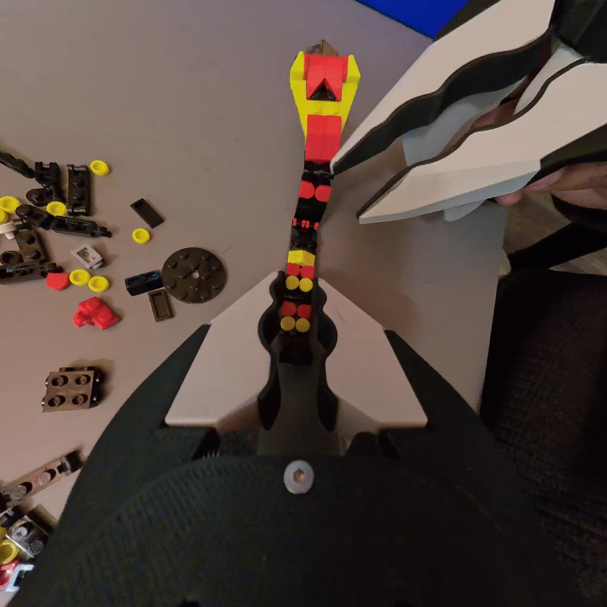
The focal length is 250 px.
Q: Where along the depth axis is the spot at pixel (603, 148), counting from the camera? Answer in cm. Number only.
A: 8.6
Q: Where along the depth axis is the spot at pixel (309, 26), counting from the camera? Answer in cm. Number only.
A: 21.2
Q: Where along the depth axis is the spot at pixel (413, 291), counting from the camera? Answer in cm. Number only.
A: 18.4
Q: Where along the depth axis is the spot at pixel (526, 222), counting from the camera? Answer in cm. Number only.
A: 136.6
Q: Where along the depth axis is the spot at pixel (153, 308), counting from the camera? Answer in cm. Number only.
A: 13.0
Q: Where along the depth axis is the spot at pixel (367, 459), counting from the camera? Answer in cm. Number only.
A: 5.3
